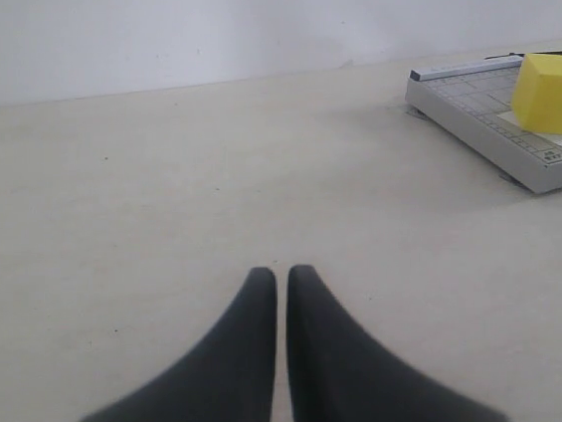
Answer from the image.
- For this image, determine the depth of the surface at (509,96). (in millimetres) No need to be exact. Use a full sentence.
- The camera sees the surface at (509,96) at a depth of 553 mm.
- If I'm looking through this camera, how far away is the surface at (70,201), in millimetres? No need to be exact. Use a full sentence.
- The camera is separated from the surface at (70,201) by 440 mm.
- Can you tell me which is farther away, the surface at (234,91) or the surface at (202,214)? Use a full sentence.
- Between the surface at (234,91) and the surface at (202,214), the more distant from the lens is the surface at (234,91).
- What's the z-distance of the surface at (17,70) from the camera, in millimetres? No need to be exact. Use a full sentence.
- From the viewpoint of this photo, the surface at (17,70) is 579 mm away.
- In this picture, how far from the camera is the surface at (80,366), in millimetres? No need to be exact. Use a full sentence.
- In this image, the depth of the surface at (80,366) is roughly 306 mm.
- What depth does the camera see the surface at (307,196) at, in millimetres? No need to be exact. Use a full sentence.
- In this image, the depth of the surface at (307,196) is roughly 452 mm.
